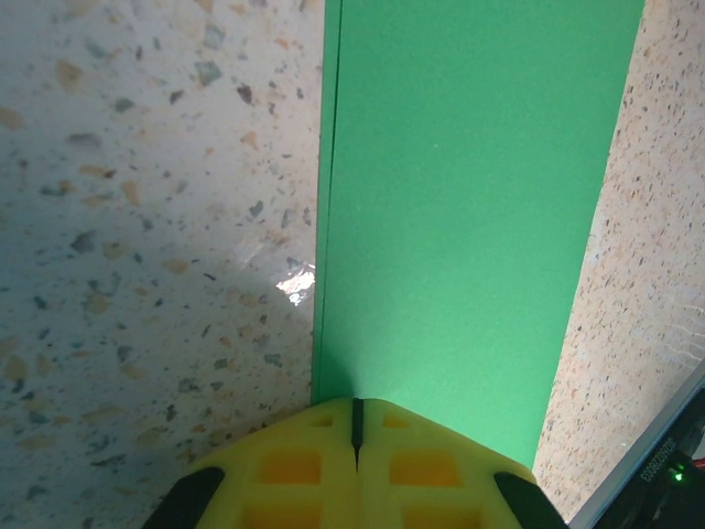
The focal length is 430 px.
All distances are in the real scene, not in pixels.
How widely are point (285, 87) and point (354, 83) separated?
1.3 cm

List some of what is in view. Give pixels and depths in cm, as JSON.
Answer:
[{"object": "green paper", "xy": [462, 222], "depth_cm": 9.7}]

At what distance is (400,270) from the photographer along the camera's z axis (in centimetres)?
8.9

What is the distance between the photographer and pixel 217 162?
0.198 ft

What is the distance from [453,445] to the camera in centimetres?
6.9

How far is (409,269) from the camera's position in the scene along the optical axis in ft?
0.298

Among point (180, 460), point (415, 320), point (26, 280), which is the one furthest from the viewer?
point (415, 320)

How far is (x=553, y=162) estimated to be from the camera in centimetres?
11.3

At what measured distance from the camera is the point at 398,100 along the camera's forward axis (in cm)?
7.6

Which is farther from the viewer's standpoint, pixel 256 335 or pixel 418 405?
pixel 418 405

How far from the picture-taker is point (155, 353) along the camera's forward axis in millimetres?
63

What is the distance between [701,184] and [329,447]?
0.215 metres

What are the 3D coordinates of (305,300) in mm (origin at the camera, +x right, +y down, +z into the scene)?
(-8, 7, 77)

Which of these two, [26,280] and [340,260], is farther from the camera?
[340,260]

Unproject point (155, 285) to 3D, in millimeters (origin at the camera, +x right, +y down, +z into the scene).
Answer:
(-28, 3, 60)

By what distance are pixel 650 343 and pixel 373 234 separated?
0.214m

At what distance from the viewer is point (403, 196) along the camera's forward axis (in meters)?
0.084

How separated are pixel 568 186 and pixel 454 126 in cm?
5.5
